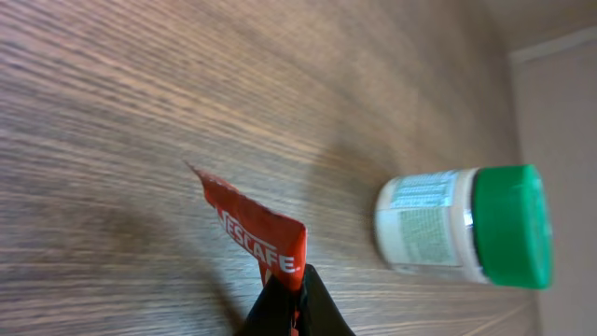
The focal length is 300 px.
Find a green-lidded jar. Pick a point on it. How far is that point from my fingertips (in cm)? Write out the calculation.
Where the fingertips would meet: pixel (294, 278), depth ≈ 9.5 cm
Green-lidded jar: pixel (463, 228), depth ≈ 15.7 cm
Forward = object depth − fingertip depth = 15.7 − 9.5 = 6.2 cm
Right of the fingertips ≈ 8.8 cm
Down from the fingertips ≈ -0.3 cm
Total distance = √(forward² + right² + down²) = √(6.2² + 8.8² + (-0.3)²) = 10.8 cm
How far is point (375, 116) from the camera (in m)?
0.220
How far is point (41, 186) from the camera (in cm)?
8.6
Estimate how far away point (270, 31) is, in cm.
15.8
